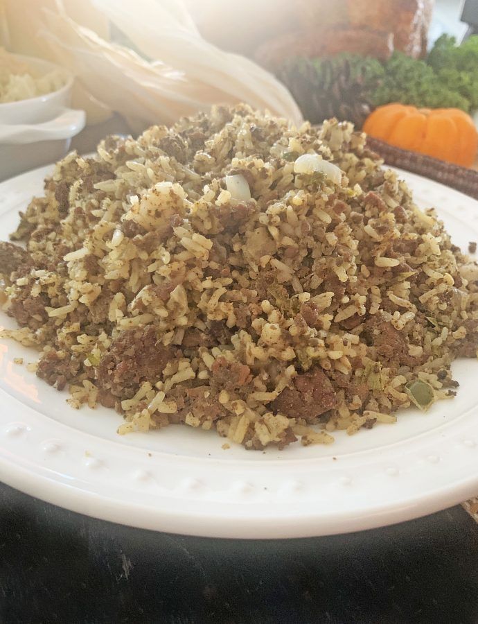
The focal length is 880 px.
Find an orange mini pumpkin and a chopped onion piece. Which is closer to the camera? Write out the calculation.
Orange mini pumpkin: pixel (426, 132), depth ≈ 56.5 cm
Chopped onion piece: pixel (317, 166), depth ≈ 32.1 cm
Compare the depths: 32.1 < 56.5
Answer: chopped onion piece
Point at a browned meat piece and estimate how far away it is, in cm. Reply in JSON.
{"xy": [132, 360], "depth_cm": 30.9}
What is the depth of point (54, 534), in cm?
30.4
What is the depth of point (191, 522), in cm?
26.8
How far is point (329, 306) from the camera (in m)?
0.316
